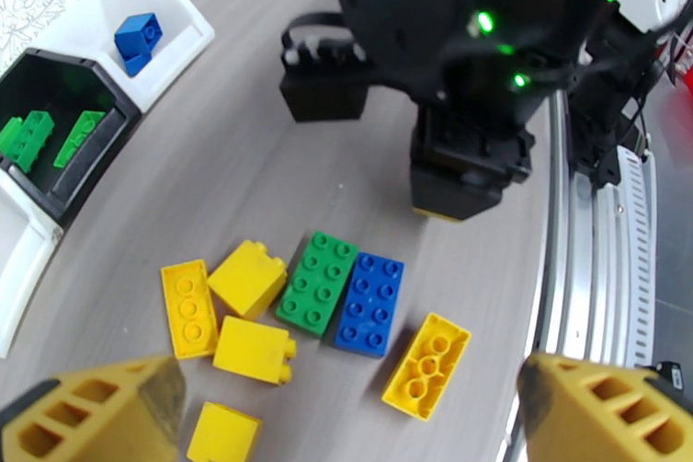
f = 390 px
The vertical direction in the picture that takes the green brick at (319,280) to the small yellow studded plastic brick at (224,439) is down.
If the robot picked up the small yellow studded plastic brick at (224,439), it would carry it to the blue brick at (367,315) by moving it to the right in the frame.
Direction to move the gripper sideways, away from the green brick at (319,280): right.
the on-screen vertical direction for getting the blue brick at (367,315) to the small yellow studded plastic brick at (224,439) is down
